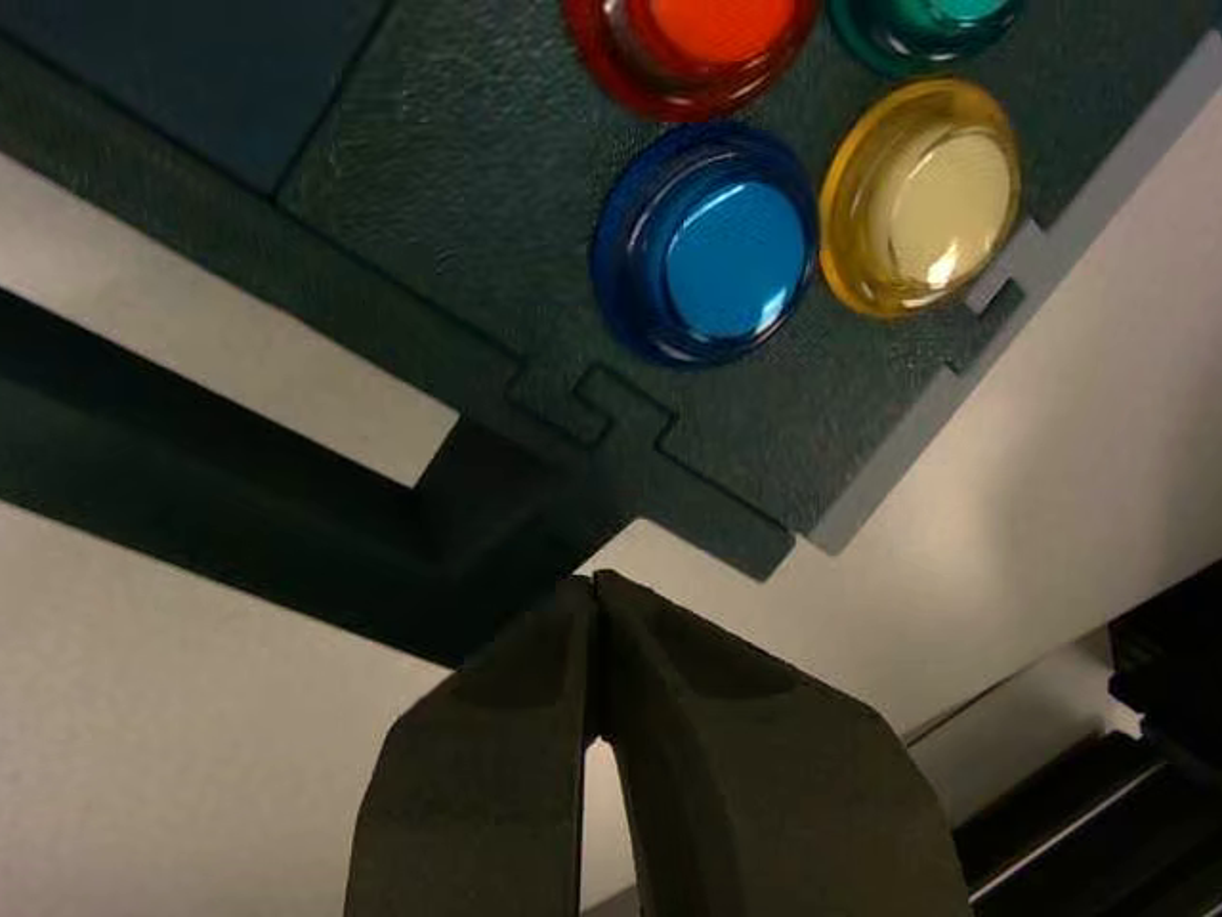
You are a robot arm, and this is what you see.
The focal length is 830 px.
Operator: To get rid of the yellow button near column 919, row 191 with a single half-width crop, which side should I cut away, left or right?
Robot: right
Operator: Along the camera's left-right direction, which way would the yellow button near column 919, row 191 have to move to get farther from the blue button near column 705, row 230: right or left?
Robot: right
